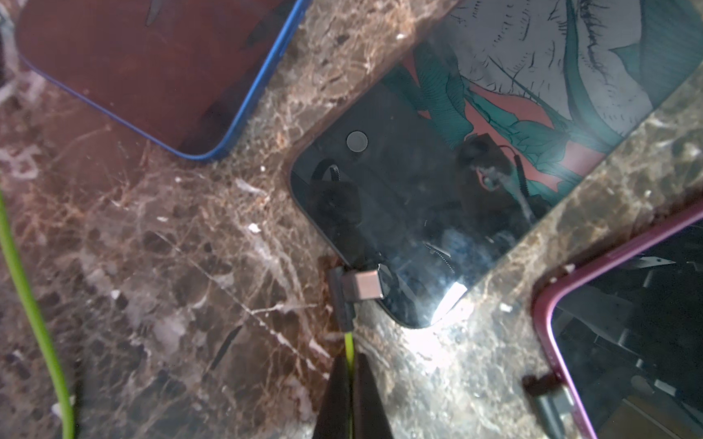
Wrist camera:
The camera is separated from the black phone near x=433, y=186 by 95 mm.
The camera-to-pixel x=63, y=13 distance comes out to 84 mm.
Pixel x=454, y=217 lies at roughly 95 mm from the camera.
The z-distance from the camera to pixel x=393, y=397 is 101 mm.
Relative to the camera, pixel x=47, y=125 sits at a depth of 89 mm.
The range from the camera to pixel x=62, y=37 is 84 mm.
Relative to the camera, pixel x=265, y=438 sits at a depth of 97 mm.
